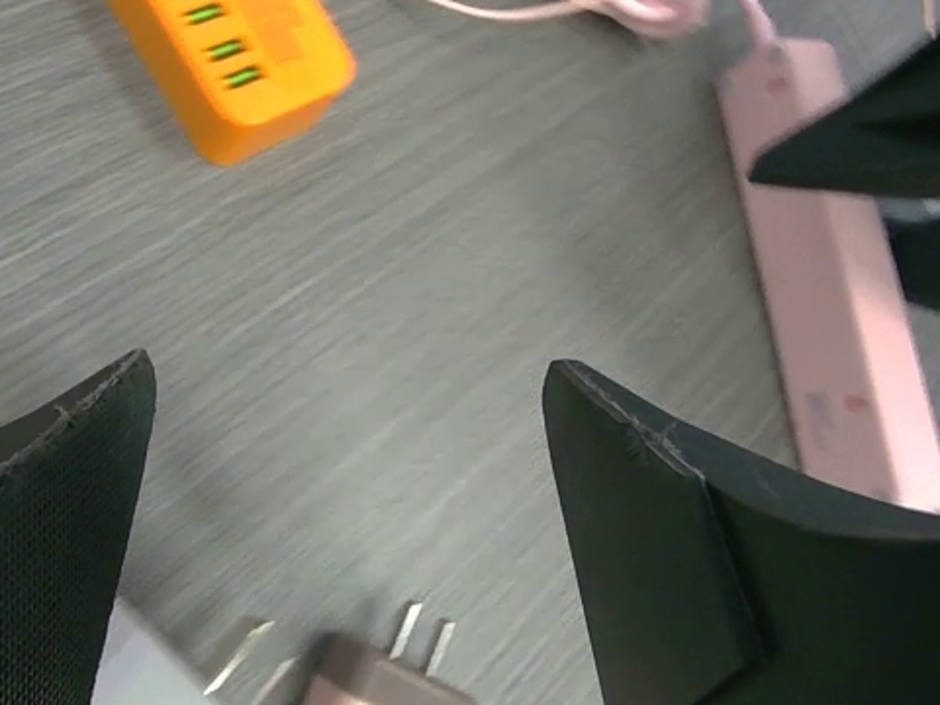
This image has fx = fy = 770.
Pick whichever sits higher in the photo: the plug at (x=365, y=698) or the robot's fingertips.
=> the robot's fingertips
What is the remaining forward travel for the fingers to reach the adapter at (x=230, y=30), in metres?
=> ~0.120 m
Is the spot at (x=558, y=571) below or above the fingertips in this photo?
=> below
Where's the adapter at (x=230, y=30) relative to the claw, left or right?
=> left
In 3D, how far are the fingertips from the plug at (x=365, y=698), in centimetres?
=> ~10.3 cm
